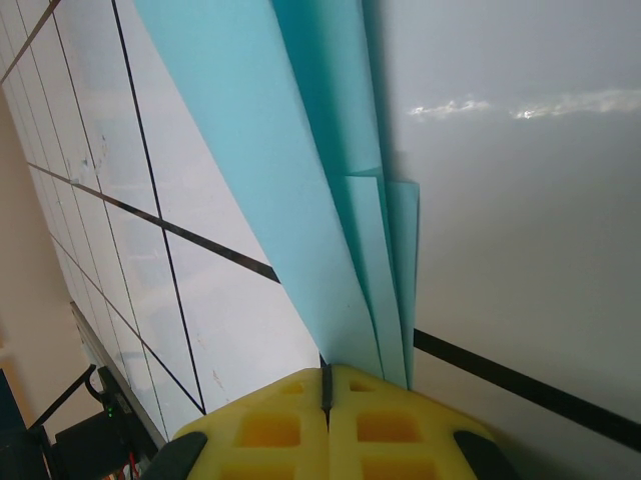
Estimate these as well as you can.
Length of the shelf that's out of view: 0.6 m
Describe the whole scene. A yellow two-fingered gripper reaches in from the bottom edge, with its tips at a folded light blue sheet. Behind it is a glossy white surface crossed by dark lines. Some black equipment and a beige area are visible on the left.
the spot at pixel (190, 284) vs the paper plane seen at (300, 180), which is further away the spot at pixel (190, 284)
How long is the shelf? The shelf is 0.6 m long.
quick q: the spot at pixel (341, 383) under 20 cm from the cam? yes
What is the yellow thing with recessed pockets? A gripper's fingers
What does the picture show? A yellow gripper is at a folded light blue sheet over a glossy white surface marked with dark lines.
